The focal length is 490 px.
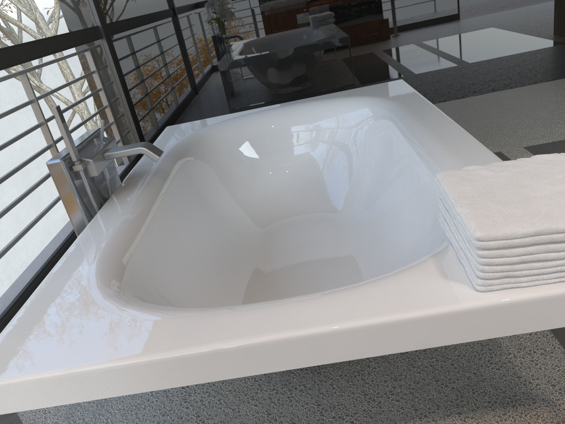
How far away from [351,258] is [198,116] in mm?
2318

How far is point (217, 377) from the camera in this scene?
96cm

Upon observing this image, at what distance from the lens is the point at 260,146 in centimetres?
257

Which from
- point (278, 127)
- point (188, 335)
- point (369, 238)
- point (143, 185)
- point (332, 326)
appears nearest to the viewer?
point (332, 326)

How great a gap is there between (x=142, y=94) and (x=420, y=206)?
9.38 feet

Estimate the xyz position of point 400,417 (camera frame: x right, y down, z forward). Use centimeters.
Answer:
(31, 56, 131)

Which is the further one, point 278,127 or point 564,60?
point 564,60

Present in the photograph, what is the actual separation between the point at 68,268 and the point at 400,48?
10.1ft

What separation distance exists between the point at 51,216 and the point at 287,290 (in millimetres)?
2302

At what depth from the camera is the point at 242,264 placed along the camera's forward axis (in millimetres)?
2081

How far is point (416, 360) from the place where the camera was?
4.85ft

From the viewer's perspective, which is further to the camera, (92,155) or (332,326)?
(92,155)

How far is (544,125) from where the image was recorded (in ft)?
9.82

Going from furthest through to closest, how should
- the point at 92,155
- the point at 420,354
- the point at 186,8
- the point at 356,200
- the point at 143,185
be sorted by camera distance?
the point at 186,8, the point at 356,200, the point at 143,185, the point at 92,155, the point at 420,354

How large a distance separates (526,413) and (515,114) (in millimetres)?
2513

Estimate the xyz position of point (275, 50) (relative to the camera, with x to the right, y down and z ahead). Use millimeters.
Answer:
(-56, -1184, 3702)

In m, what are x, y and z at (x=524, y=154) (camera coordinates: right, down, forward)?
(1.32, -0.29, 2.66)

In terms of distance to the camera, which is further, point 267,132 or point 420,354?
point 267,132

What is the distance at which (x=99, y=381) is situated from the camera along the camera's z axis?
965 millimetres

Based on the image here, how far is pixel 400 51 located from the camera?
3703 mm

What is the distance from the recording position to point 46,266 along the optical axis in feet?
7.79

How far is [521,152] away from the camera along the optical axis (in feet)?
8.86

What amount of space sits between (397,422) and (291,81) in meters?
2.95
